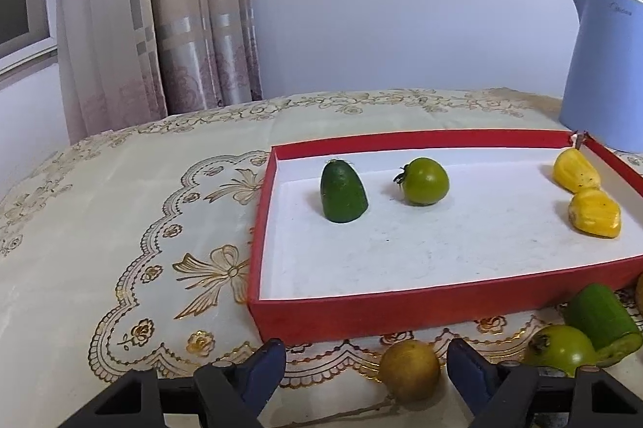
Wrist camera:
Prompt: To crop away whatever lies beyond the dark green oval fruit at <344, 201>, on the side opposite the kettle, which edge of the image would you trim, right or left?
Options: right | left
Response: left

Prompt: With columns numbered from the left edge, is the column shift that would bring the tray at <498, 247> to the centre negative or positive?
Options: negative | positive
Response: negative

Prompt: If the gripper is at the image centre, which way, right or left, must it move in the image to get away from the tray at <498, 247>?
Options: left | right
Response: left

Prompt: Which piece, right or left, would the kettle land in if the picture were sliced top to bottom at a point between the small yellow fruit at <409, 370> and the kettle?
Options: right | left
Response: right

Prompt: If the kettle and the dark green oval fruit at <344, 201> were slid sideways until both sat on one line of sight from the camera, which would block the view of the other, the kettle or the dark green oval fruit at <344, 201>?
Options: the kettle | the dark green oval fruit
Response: the dark green oval fruit

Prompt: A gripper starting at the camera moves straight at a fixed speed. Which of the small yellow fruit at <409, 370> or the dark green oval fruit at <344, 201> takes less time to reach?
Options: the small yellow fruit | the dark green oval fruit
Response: the small yellow fruit

